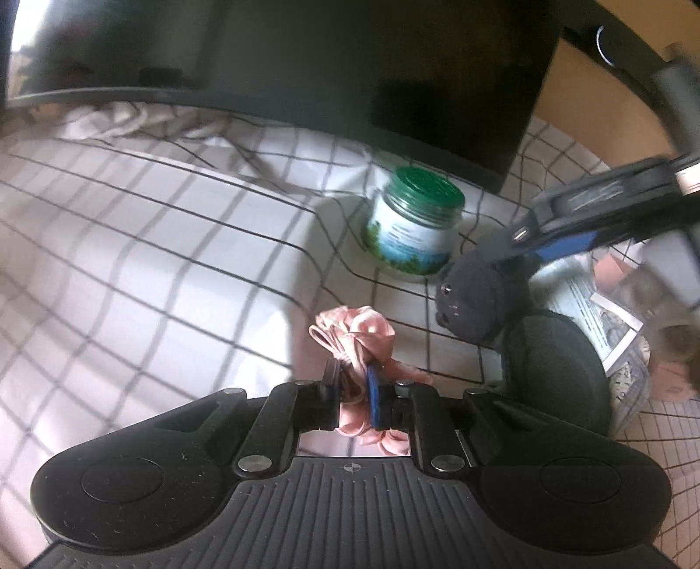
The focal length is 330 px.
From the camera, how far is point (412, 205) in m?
0.243

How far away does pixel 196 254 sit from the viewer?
7.60 inches

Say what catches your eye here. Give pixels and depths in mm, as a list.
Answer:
- white checked cloth (153, 263): 181 mm
- dark grey plush toy (477, 298): 211 mm
- pink satin scrunchie (357, 335): 125 mm

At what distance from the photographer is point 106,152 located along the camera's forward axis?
0.222 meters

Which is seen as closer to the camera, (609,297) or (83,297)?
(83,297)

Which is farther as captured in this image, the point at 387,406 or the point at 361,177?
the point at 361,177

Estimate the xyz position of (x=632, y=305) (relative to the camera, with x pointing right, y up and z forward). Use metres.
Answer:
(0.251, -0.013, 0.212)

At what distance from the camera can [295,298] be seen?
196mm

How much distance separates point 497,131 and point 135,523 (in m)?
0.320

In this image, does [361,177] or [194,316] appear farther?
[361,177]

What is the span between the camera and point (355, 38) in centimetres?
20.9

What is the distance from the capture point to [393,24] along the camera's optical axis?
19.6 cm

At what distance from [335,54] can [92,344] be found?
28.2cm

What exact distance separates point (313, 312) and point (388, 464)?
0.162 metres

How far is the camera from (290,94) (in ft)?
0.816

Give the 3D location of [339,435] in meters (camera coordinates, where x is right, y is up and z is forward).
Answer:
(-0.007, -0.082, 0.174)

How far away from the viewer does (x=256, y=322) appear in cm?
18.3

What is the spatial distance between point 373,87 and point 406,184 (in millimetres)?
91
